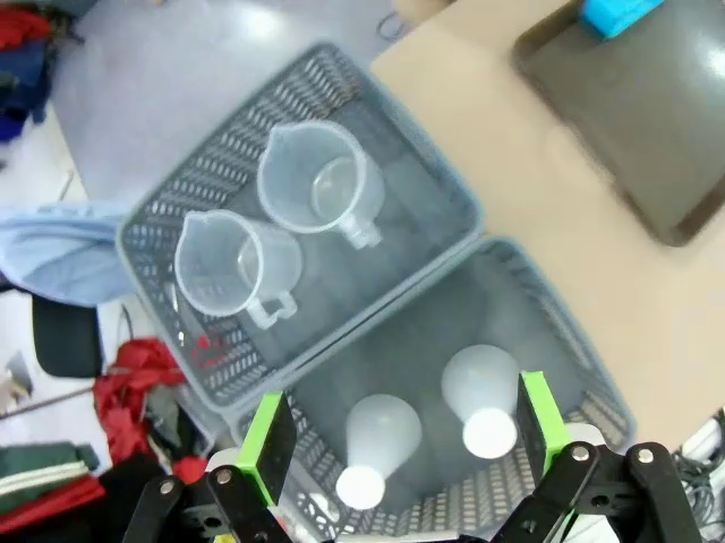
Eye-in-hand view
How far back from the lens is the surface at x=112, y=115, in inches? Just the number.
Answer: 63.8
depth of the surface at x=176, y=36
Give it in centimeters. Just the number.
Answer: 152.8
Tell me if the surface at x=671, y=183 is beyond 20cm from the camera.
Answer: Yes
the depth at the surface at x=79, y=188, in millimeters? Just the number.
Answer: 1682
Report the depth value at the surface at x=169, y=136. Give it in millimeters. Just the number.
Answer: 1540
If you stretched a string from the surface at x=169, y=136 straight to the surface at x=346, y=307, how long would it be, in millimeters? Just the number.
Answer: 1500
